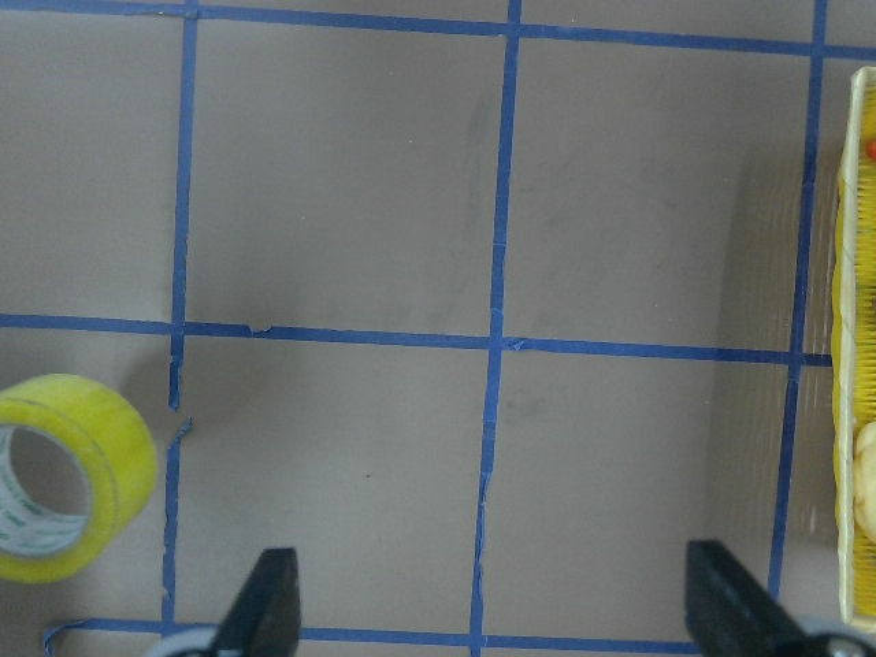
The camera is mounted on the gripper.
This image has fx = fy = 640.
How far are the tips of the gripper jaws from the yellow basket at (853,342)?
Around 378 mm.

